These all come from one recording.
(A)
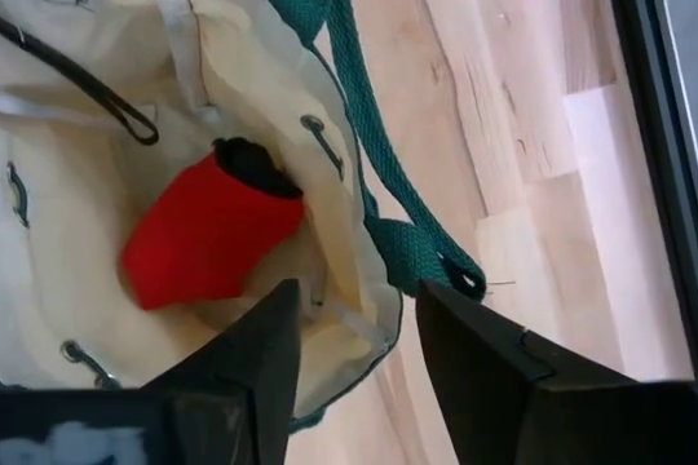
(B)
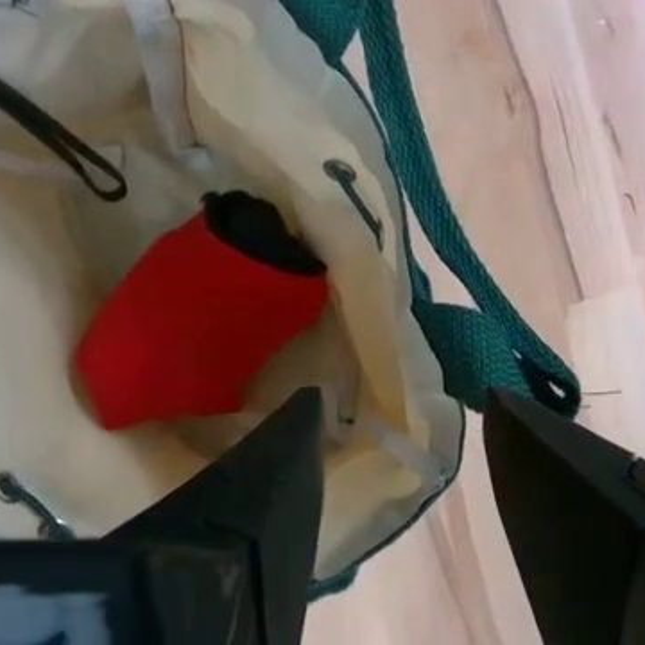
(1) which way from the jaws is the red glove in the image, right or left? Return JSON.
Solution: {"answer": "left"}
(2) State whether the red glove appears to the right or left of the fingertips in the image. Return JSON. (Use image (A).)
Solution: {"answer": "left"}
